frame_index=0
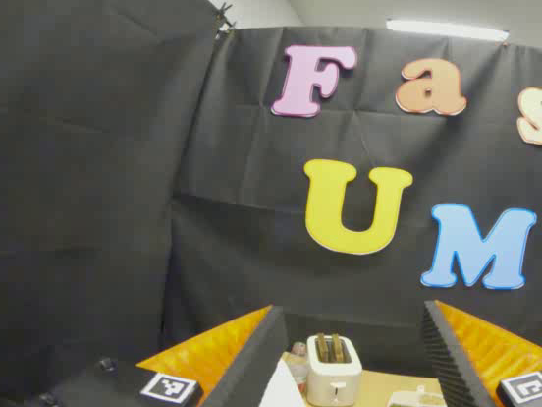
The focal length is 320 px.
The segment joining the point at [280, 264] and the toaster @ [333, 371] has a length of forty-eight centimetres.
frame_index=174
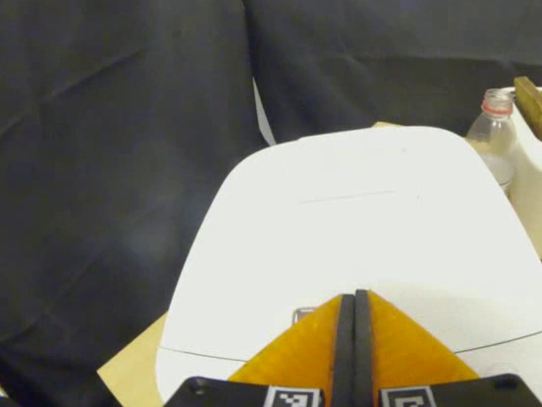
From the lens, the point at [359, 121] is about seventy-six centimetres away.
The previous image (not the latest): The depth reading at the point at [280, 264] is one hundred nine centimetres.
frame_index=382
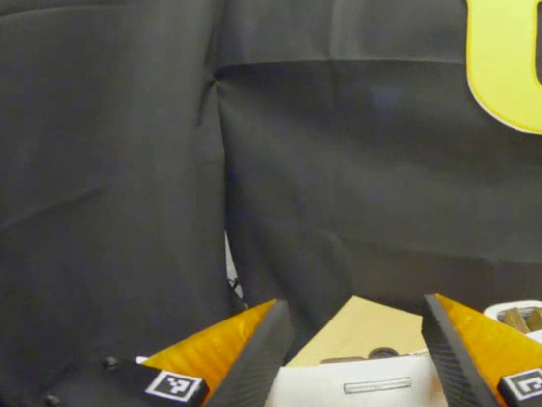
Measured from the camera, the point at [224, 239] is eighty centimetres away.
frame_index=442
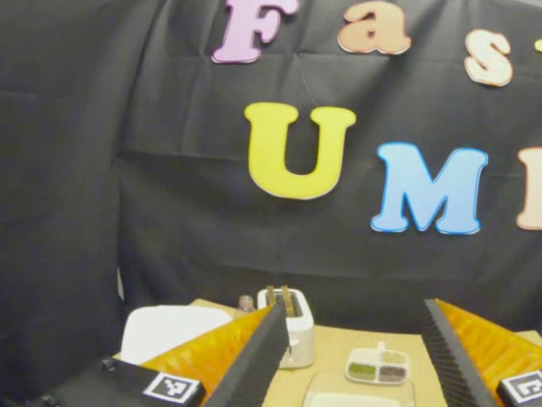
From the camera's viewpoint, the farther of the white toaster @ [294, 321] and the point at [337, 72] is the point at [337, 72].
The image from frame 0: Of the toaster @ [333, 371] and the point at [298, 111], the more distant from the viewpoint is the point at [298, 111].
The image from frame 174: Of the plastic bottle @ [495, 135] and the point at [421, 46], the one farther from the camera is the point at [421, 46].
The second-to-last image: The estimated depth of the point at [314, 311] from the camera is seventy-eight centimetres.
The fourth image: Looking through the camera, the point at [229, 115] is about one hundred centimetres away.
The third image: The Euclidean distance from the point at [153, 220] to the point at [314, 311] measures forty-seven centimetres.
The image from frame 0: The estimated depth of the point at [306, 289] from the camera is one hundred six centimetres.
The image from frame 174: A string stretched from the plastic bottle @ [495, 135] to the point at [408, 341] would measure thirty-one centimetres.
